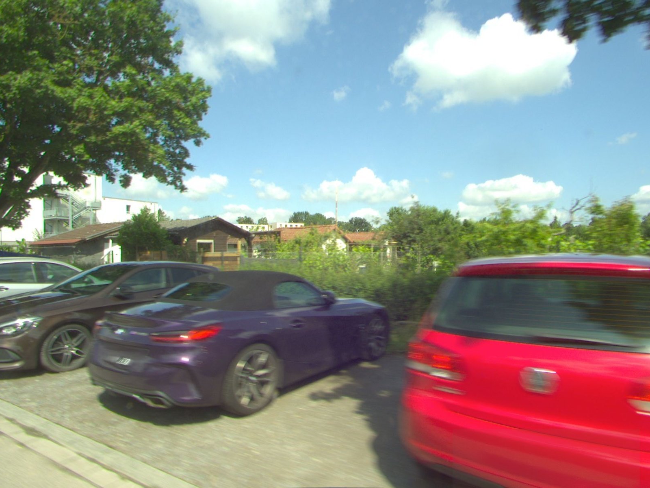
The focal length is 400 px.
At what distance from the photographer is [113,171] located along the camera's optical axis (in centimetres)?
1271

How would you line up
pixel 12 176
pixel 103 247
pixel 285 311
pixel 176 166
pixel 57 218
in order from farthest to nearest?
1. pixel 57 218
2. pixel 103 247
3. pixel 176 166
4. pixel 12 176
5. pixel 285 311

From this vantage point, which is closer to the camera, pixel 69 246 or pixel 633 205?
pixel 633 205

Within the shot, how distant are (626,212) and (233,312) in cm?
956

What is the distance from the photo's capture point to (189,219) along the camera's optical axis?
19.3m

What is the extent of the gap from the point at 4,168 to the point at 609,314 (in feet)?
38.8

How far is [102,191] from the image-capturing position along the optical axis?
56.2 meters

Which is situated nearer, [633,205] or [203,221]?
[633,205]

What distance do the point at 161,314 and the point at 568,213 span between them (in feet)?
47.5

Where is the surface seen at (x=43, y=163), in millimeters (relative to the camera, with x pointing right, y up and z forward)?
(-7278, 1995, 10523)

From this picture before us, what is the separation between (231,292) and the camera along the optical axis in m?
4.10

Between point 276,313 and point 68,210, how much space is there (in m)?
58.6

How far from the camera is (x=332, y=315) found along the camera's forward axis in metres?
4.89

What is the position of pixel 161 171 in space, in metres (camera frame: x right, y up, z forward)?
(-4.69, 2.02, 11.63)

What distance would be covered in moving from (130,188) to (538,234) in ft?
40.7

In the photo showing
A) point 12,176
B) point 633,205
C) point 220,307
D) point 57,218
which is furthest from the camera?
point 57,218

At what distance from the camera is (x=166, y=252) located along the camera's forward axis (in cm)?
1529

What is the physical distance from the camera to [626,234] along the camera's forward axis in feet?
29.5

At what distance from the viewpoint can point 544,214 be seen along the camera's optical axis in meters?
9.85

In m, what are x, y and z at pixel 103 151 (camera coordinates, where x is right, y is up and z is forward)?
(-6.26, 2.49, 11.46)

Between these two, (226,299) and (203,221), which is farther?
(203,221)

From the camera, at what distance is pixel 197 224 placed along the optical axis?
17.3 m

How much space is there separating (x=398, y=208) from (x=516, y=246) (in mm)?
30765
